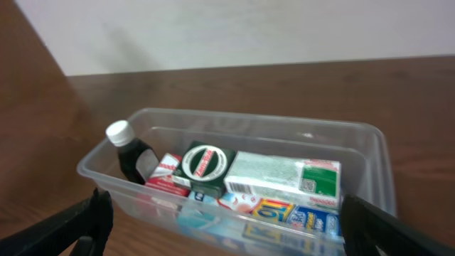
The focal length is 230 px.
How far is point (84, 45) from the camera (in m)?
0.81
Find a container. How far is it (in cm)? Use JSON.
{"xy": [346, 142], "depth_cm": 24.9}
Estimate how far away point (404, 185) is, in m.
0.27
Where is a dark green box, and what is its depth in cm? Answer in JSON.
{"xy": [200, 173], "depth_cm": 27.9}
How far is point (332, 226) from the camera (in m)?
0.22
